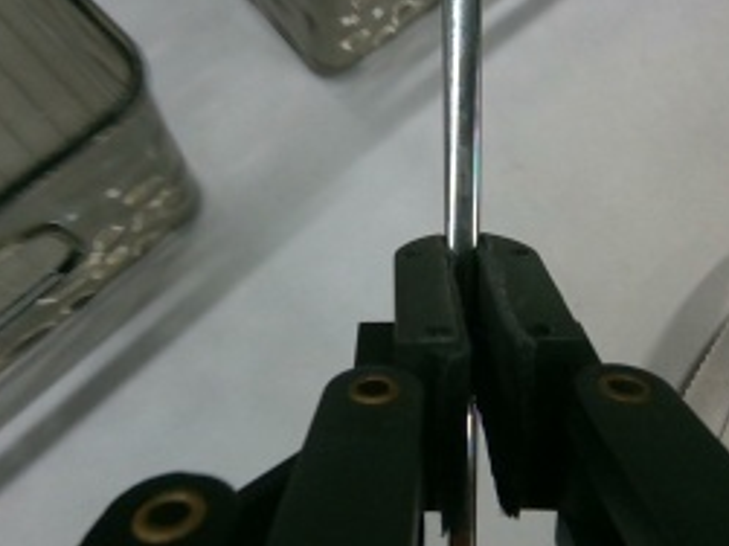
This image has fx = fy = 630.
Pixel 53,480 appears at a camera distance of 0.178 m.
In terms of distance to the camera, between pixel 33,207 and pixel 585,515 the larger belongs to pixel 33,207.
The distance from the camera to pixel 79,480 is 0.179 m.
Comparing pixel 79,259 with pixel 318,312, the nearer to the camera is pixel 79,259.
The photo places pixel 605,158 at a depth of 0.205 m.
